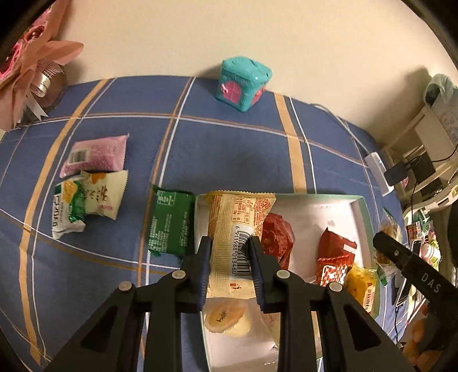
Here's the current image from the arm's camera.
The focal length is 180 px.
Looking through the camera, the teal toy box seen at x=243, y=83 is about 24.8 cm away.
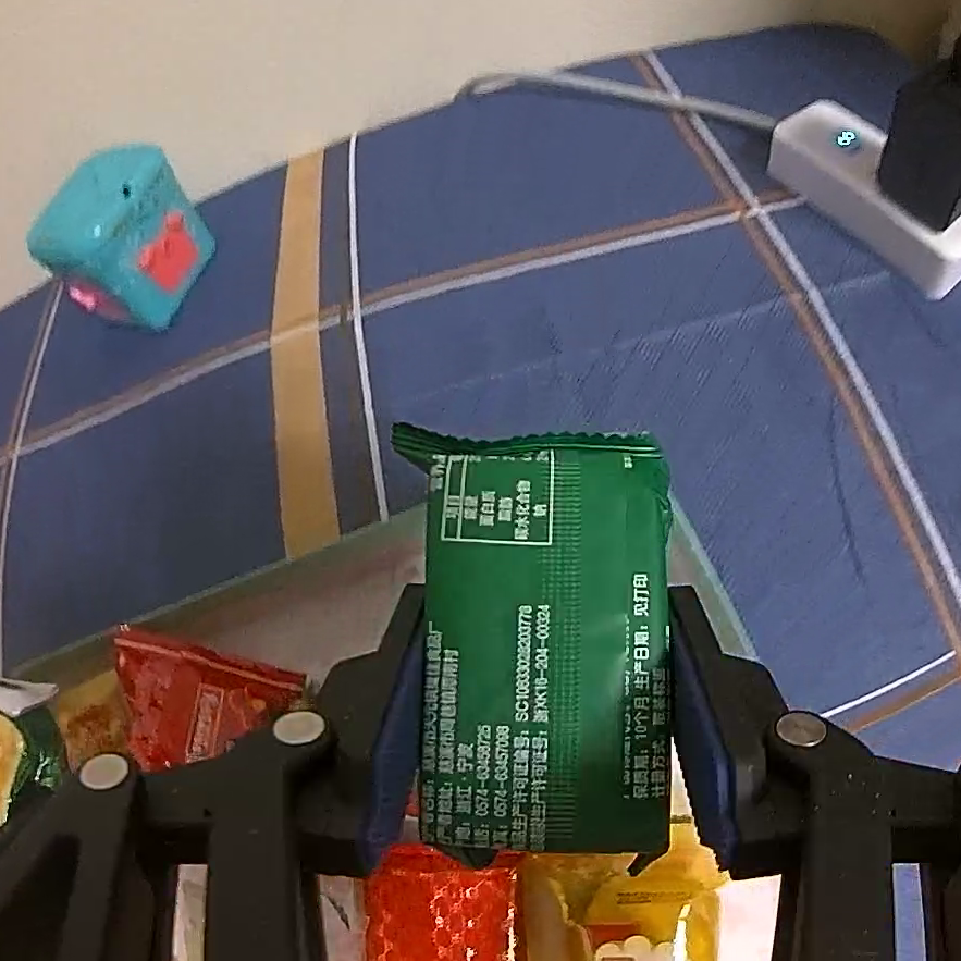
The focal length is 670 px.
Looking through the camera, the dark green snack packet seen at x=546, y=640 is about 10.2 cm away.
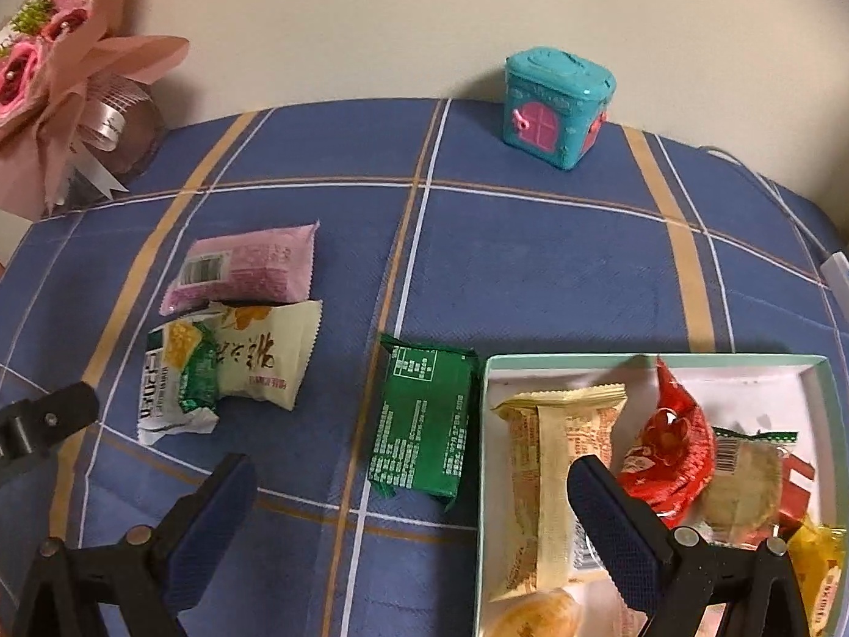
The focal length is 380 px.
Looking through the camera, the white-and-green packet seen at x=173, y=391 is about 16.9 cm away.
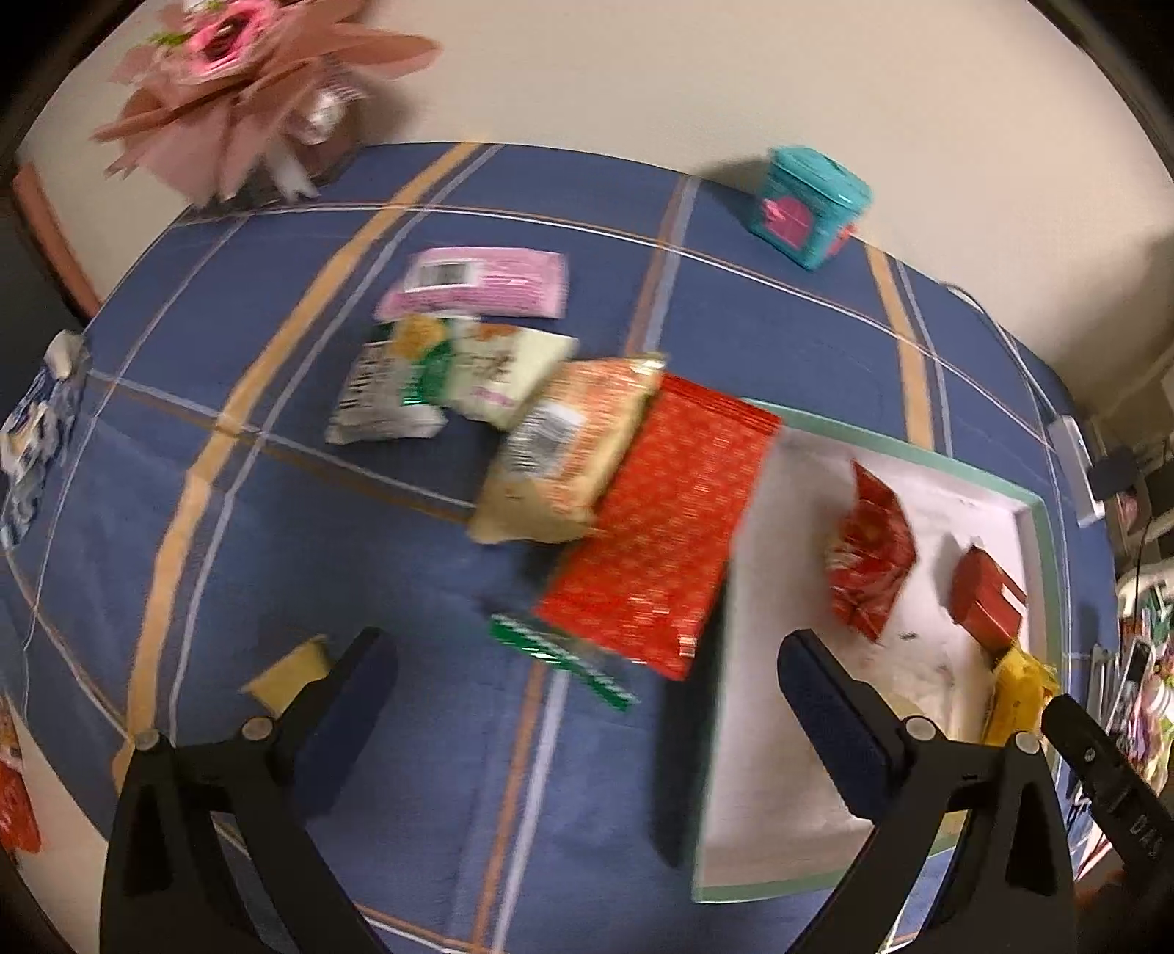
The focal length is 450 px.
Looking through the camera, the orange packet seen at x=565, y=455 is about 17.9 cm away.
